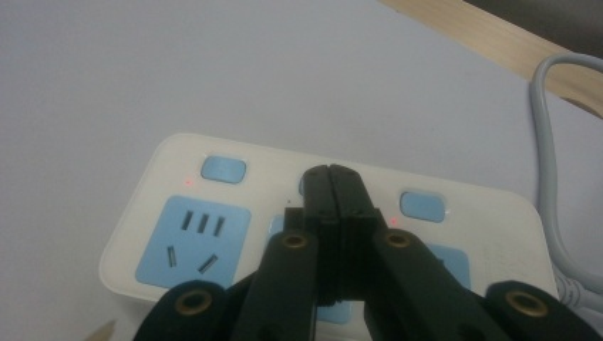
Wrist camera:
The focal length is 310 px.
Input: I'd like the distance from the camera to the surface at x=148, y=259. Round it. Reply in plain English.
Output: About 11 cm.
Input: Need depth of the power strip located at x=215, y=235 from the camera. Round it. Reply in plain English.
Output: The power strip located at x=215, y=235 sits about 12 cm away.
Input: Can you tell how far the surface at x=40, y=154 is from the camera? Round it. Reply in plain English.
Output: The camera is 16 cm from the surface at x=40, y=154.
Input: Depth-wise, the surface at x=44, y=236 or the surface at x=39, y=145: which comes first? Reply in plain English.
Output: The surface at x=44, y=236 is nearer.
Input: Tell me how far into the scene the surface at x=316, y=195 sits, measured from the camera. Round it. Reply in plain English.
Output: 9 cm or so.
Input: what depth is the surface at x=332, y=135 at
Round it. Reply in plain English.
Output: 18 cm.
